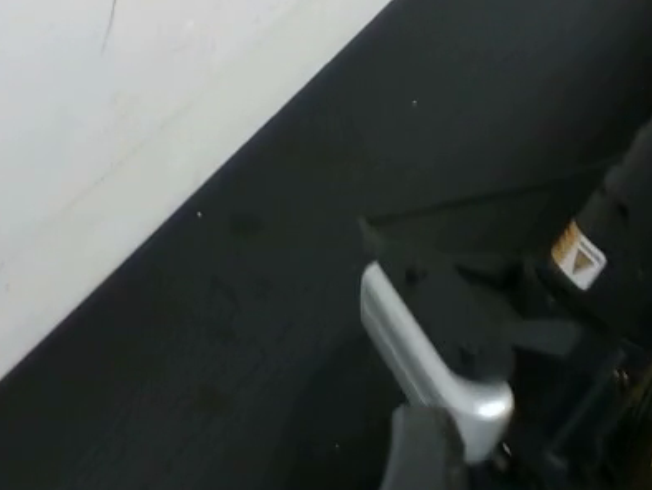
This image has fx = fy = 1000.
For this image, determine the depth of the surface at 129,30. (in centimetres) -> The distance between the lens and the surface at 129,30 is 39.1 centimetres.
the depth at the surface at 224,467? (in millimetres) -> The surface at 224,467 appears at a camera distance of 468 millimetres.
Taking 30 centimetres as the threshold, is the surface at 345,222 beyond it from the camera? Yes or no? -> yes
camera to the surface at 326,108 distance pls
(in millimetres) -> The range from the camera to the surface at 326,108 is 588 millimetres.
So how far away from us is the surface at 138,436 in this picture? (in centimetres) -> The range from the camera to the surface at 138,436 is 47.4 centimetres.
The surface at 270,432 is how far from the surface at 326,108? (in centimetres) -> Straight-line distance, the surface at 326,108 to the surface at 270,432: 20.3 centimetres.
